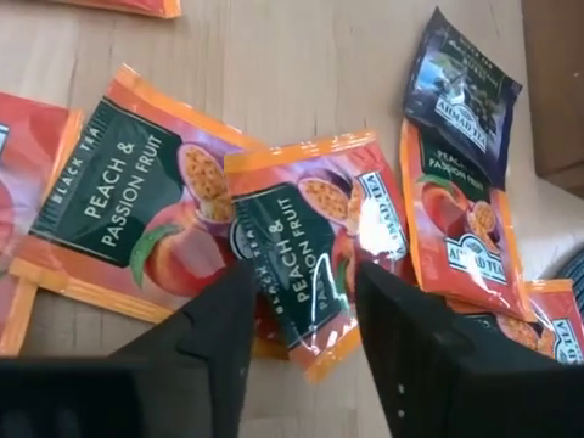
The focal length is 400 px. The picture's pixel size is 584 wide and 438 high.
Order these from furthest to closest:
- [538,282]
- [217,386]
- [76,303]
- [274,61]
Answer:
[538,282], [274,61], [76,303], [217,386]

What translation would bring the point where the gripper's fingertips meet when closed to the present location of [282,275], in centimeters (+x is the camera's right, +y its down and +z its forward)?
(-0.7, -0.2, 0.2)

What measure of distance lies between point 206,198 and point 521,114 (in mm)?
186

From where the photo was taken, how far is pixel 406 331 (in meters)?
0.077

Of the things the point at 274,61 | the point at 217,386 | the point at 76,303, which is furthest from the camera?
the point at 274,61

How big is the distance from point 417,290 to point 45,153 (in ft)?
0.320

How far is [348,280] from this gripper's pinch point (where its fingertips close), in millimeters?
16

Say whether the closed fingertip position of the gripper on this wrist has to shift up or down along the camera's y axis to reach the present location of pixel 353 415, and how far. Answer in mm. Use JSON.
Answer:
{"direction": "down", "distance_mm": 43}

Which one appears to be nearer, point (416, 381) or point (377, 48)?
point (416, 381)

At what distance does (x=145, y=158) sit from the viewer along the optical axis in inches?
4.34

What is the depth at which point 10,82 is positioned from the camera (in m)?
0.103

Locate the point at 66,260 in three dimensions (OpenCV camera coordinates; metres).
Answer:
(-0.055, 0.010, 0.094)

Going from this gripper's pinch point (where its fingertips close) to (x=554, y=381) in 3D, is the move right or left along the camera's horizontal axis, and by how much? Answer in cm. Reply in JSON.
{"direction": "right", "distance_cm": 2.4}

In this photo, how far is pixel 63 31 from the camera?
0.114 meters

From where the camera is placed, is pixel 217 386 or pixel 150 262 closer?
pixel 217 386

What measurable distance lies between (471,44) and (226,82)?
0.466 feet

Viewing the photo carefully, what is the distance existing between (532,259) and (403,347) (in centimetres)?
14.0

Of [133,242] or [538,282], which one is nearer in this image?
[133,242]

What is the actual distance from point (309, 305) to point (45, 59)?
103 mm

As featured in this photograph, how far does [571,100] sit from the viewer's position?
0.671 feet

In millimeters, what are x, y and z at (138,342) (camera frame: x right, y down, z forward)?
(-25, 20, 63)

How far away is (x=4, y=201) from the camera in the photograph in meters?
0.091

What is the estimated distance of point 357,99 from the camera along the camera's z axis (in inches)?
6.41

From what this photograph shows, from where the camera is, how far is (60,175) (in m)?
0.098

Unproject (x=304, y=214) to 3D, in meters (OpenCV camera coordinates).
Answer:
(0.004, -0.001, 0.120)

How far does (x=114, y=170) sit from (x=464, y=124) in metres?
0.149

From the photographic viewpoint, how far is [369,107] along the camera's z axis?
16.5 cm
